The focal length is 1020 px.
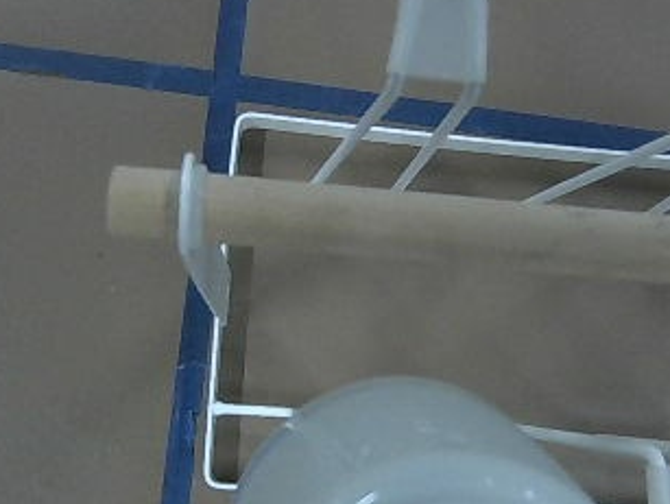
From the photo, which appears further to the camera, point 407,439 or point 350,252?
point 350,252

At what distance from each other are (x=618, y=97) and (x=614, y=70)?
1.0 centimetres

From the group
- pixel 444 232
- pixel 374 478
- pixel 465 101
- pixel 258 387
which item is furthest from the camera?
pixel 258 387

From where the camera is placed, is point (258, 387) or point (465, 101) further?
point (258, 387)

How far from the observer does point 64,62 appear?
0.37 meters

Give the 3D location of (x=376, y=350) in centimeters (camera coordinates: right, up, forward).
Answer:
(1.5, -3.5, 36.2)

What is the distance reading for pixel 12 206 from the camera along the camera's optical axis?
364 millimetres

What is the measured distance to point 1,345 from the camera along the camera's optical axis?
0.36 m

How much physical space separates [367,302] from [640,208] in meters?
0.11

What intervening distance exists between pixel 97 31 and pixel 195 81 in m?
0.04

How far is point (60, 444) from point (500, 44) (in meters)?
0.22

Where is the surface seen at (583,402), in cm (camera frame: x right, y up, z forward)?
(9.0, -5.5, 36.3)

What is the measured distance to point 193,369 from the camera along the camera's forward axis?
35.8cm

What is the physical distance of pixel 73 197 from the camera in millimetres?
366

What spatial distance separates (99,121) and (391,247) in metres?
0.21

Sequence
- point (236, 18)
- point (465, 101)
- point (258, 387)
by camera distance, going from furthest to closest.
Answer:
point (236, 18) → point (258, 387) → point (465, 101)

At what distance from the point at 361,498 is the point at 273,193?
7.9 cm

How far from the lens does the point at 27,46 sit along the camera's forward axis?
0.38 m

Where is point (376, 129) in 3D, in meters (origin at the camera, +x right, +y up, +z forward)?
(0.015, 0.044, 0.371)

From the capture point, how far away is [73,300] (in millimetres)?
360

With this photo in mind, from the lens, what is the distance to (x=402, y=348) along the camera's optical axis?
36.3 cm

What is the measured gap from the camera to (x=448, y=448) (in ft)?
0.44
